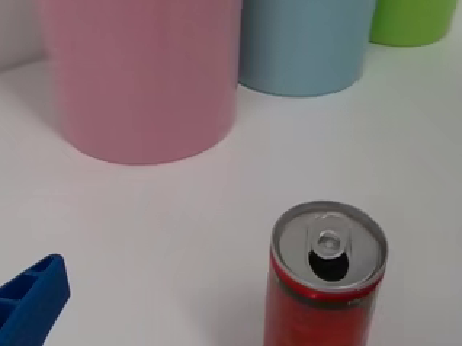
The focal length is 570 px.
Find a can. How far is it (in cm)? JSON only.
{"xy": [320, 313], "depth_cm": 24.2}
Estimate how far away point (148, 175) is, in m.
0.437
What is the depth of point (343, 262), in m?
0.248
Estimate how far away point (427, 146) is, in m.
0.486
